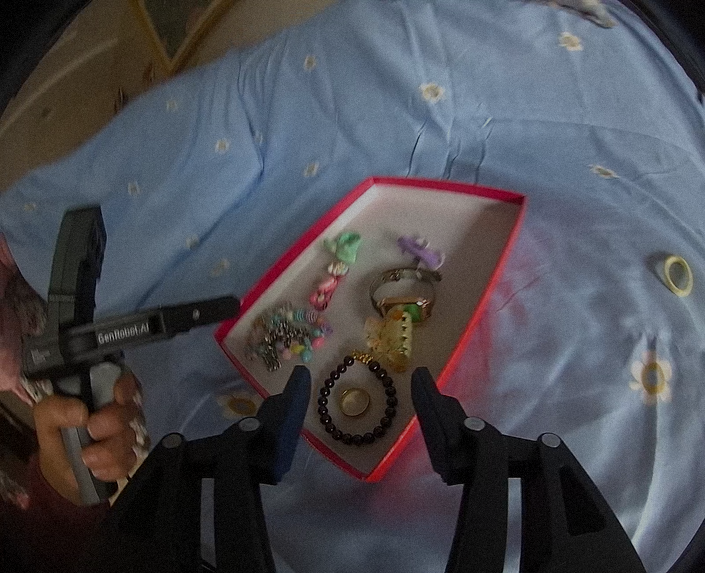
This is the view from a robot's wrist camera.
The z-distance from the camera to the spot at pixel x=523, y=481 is 61 mm.
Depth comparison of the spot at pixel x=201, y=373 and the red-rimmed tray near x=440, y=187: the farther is the red-rimmed tray near x=440, y=187.
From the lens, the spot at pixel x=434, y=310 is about 209 mm away.
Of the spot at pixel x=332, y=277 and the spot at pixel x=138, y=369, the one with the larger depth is the spot at pixel x=138, y=369.
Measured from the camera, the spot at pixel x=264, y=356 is 239 mm away.
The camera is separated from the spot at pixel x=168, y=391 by 261 mm.
